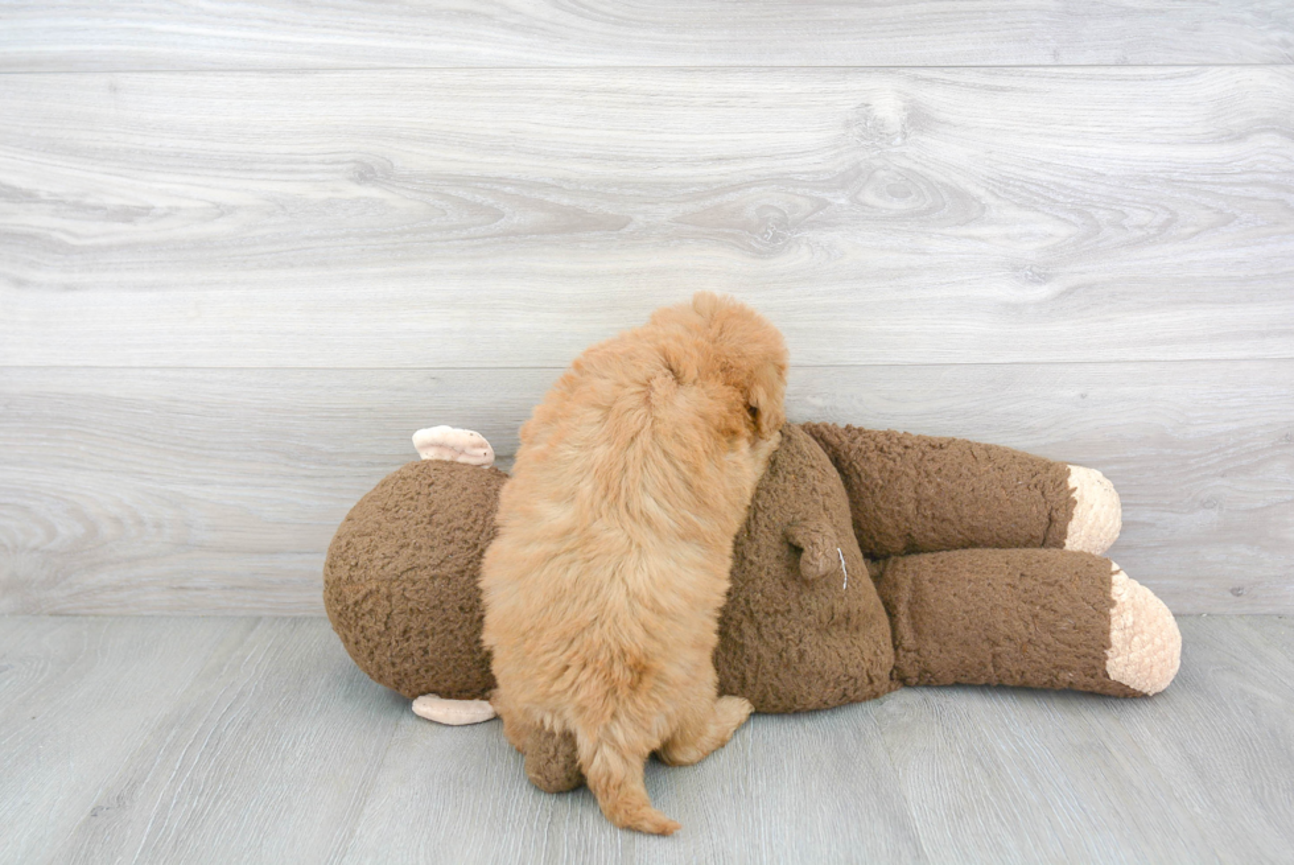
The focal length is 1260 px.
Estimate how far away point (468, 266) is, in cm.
87.2
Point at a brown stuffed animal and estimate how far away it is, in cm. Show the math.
Location: (799, 583)
Endpoints: (324, 583), (1136, 583)
Apparent span = 1136 - 324 = 812 px
Physical span ≈ 52.0 cm
Depth = focal length · physical span / apparent span = 1260 · 52.0 / 812 = 80.7 cm
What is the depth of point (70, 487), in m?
0.930
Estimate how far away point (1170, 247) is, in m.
0.864
